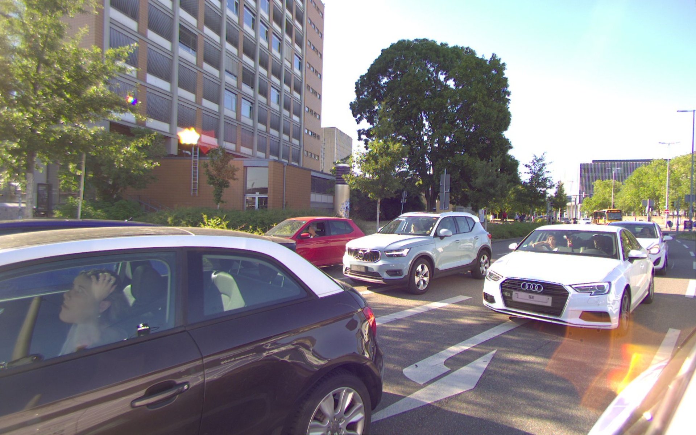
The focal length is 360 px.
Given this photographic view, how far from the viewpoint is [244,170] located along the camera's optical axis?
27951 mm

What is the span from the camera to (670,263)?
11.6m

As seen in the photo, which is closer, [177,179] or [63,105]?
[63,105]

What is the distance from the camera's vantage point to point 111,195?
2614cm

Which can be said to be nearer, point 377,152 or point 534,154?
point 377,152

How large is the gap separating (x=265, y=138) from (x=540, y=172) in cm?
3338

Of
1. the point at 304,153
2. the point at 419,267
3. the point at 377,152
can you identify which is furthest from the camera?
the point at 304,153

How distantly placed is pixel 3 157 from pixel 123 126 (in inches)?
958

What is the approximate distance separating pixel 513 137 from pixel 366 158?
969 inches

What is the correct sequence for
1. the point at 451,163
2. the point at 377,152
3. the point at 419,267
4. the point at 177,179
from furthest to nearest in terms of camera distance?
the point at 451,163 > the point at 177,179 > the point at 377,152 > the point at 419,267

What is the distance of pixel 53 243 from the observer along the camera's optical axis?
1454 mm

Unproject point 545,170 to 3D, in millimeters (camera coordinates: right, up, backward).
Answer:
(18017, 3679, -32022)

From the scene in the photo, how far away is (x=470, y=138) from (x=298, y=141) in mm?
32667

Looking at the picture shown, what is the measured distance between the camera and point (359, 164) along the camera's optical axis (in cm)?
1540

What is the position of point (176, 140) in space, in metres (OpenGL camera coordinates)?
(-15.59, 6.58, -33.59)

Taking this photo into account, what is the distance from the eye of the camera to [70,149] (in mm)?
7733

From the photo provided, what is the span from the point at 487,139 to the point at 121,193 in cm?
3262

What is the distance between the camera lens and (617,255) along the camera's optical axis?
508 cm

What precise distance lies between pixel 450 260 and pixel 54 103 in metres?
8.89

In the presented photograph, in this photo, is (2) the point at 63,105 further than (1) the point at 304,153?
No

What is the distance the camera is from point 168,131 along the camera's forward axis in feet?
108

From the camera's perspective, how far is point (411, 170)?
35.5 meters

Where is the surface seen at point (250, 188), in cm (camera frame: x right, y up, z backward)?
(-747, 193, -2900)
